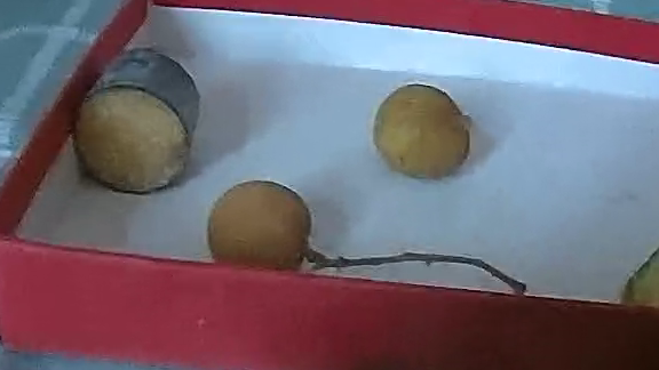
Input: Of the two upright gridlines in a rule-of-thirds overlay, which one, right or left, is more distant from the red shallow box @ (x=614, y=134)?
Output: left
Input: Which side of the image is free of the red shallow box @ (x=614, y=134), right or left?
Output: left
